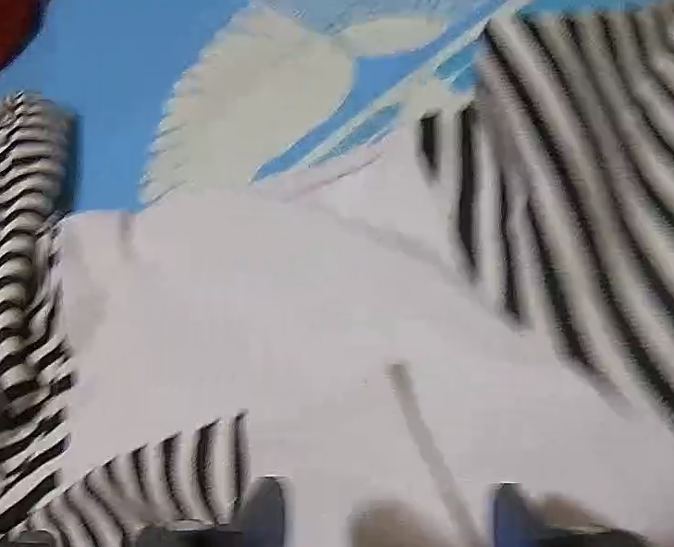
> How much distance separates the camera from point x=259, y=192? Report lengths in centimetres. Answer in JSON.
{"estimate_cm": 32.0}
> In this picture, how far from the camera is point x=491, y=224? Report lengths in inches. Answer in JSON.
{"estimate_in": 9.7}
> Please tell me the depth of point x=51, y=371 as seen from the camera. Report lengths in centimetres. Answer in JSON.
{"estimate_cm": 33.3}
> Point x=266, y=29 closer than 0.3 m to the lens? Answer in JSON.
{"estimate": false}
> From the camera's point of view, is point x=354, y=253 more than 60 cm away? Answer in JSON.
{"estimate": false}
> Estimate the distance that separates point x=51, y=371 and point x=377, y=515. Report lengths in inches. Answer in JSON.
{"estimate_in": 8.0}
